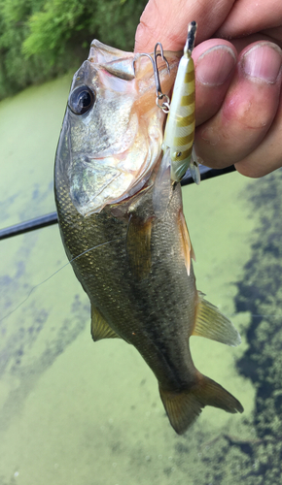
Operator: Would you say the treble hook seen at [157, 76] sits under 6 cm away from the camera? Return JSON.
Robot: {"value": false}
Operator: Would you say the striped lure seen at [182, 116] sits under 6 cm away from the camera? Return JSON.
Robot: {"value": false}
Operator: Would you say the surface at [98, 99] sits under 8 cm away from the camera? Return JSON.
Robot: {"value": false}
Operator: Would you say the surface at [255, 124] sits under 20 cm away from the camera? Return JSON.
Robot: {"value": true}
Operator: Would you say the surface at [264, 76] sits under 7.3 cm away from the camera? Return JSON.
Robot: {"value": false}
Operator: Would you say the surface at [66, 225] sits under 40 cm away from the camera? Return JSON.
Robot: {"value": true}
